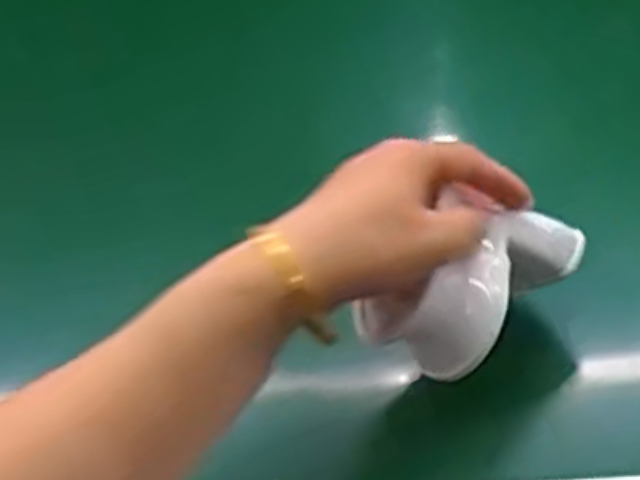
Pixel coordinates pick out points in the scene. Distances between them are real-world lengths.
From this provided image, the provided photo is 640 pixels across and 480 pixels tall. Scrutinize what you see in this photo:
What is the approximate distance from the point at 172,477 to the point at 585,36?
1.049m

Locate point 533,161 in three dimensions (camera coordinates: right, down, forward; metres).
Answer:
(0.332, -0.123, 1.473)

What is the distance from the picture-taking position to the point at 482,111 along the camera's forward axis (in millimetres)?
1418

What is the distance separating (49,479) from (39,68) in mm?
1043

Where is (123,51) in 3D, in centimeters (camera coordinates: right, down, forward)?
(-24.2, -23.7, 130.7)

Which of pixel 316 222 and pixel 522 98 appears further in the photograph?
pixel 522 98

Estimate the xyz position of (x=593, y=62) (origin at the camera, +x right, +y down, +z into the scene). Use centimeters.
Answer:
(38.8, -25.2, 134.4)

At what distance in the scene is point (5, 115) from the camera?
1505 mm

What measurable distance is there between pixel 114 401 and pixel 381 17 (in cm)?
91.5

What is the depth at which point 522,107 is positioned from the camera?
1.422m

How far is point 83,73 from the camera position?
1.411 meters

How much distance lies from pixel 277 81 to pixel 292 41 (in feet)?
0.233

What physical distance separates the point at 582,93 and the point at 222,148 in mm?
527

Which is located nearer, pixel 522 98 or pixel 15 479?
pixel 15 479

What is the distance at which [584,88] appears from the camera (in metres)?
1.371

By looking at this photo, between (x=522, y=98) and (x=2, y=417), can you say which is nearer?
(x=2, y=417)

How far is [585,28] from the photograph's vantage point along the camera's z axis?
1.296 m

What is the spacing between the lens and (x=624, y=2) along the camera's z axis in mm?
1260

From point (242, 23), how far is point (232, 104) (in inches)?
6.76

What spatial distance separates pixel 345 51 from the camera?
126.9cm

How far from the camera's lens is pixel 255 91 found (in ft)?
4.293
